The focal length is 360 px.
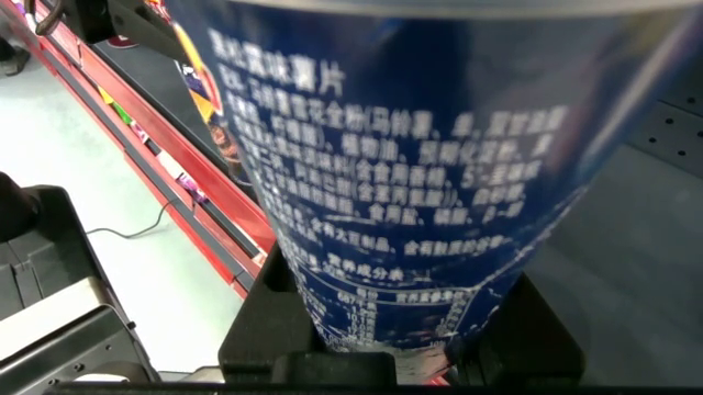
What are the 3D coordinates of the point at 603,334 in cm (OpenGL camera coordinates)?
(17.5, -9.4, -24.7)

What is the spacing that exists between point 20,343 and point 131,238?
113.8 centimetres

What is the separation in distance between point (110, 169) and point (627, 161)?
1.825m

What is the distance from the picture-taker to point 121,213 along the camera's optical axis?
1.467m

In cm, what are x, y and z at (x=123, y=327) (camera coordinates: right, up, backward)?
(-27.0, -15.6, -43.3)

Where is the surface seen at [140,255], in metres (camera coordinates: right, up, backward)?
(-0.791, -0.218, -1.368)

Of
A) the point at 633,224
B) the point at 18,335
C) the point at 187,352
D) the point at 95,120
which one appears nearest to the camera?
the point at 633,224

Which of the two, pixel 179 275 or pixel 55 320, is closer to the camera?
pixel 55 320

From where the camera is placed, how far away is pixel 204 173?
37.0 centimetres

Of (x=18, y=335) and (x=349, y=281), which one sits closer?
(x=349, y=281)

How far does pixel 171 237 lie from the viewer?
1.388m

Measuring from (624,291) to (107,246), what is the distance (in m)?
1.621

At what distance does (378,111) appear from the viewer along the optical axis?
3.9 centimetres

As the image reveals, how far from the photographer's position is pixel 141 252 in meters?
1.373

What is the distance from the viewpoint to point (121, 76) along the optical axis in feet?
1.533

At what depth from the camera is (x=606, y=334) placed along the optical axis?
0.247 metres

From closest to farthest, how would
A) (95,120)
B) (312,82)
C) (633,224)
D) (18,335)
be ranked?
(312,82), (633,224), (18,335), (95,120)

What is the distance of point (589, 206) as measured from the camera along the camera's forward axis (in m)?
0.310

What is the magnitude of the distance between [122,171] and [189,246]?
21.33 inches

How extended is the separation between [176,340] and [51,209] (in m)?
0.806

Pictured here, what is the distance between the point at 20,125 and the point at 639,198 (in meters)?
2.452

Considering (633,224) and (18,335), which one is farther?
(18,335)

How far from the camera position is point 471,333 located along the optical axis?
0.254ft
